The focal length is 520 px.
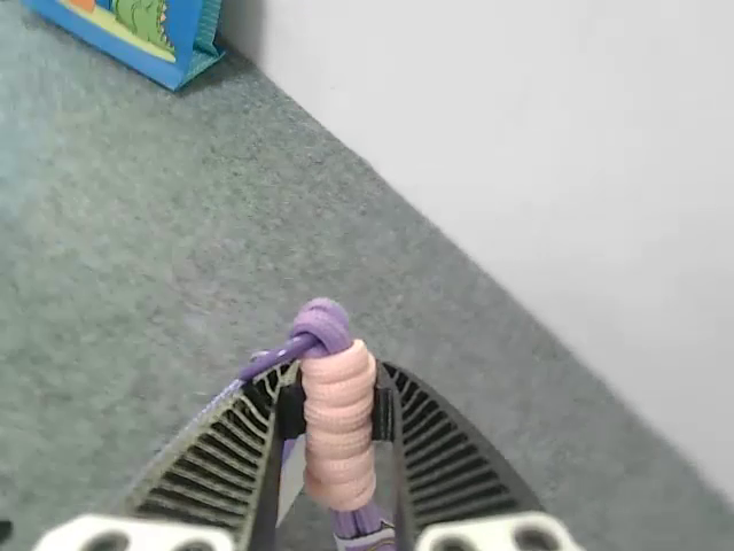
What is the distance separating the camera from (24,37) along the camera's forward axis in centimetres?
54.7

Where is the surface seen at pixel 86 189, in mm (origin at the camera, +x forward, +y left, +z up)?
(461, 242, 71)

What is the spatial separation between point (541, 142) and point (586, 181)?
0.05 m

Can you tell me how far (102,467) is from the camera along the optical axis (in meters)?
0.34

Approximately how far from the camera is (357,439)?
12.5 cm

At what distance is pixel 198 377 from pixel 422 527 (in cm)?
34.4

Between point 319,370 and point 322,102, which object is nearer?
point 319,370

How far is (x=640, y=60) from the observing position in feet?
1.21

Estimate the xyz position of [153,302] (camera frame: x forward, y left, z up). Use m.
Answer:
(0.419, 0.167, -0.026)

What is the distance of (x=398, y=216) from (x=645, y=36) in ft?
0.86

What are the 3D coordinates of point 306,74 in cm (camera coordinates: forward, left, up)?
(56.1, 5.9, 21.1)

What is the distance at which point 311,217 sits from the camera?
1.682 feet

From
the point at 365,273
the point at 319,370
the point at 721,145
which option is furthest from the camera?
the point at 365,273

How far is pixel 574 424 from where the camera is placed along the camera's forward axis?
0.46m

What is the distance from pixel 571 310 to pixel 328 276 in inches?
9.20

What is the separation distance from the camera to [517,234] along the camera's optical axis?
50.4 cm

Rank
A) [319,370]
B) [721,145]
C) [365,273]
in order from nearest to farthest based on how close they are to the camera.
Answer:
[319,370], [721,145], [365,273]

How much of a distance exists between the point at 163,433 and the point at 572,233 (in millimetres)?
374

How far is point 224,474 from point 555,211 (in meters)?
0.44

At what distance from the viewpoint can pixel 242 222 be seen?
487 millimetres

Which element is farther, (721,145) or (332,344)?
(721,145)

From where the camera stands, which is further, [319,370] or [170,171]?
[170,171]

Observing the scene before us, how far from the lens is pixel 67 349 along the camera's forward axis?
14.98 inches
